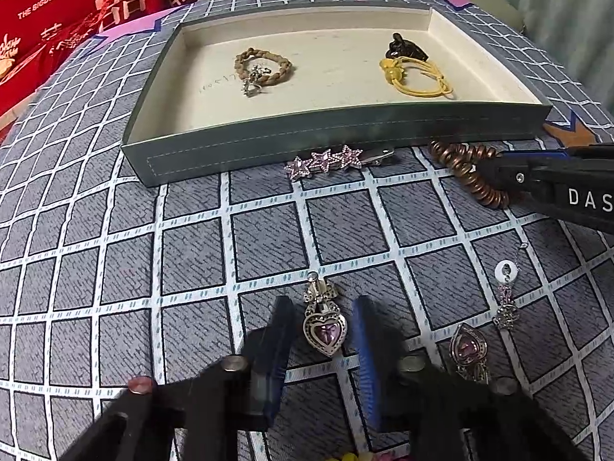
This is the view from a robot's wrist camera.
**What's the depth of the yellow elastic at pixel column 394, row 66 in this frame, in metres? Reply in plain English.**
Along the camera's viewing axis, the yellow elastic at pixel column 394, row 66 is 0.224 metres out.

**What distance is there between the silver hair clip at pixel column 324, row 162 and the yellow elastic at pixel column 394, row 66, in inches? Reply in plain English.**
The 3D distance between the silver hair clip at pixel column 324, row 162 and the yellow elastic at pixel column 394, row 66 comes to 4.8 inches.

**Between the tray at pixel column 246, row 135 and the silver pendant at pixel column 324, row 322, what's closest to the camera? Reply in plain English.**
Between the tray at pixel column 246, row 135 and the silver pendant at pixel column 324, row 322, the one that comes first in depth is the silver pendant.

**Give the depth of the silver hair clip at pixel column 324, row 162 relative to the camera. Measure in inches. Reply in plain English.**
The silver hair clip at pixel column 324, row 162 sits 6.7 inches from the camera.

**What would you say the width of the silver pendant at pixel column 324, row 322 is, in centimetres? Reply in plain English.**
The silver pendant at pixel column 324, row 322 is roughly 1.6 centimetres across.

